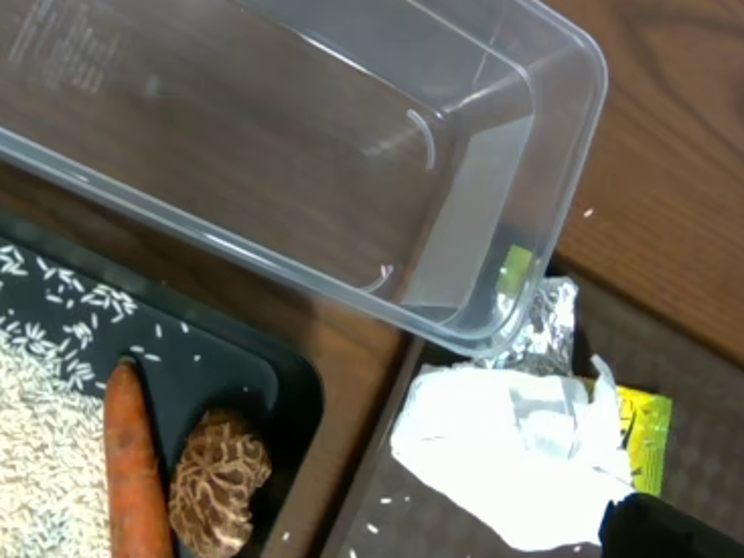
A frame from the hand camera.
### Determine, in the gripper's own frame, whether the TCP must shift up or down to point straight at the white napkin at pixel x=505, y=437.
Move the gripper down.

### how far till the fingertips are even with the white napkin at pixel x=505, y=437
177 millimeters along the approach axis.

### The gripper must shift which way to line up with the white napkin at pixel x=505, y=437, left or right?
Looks like right.

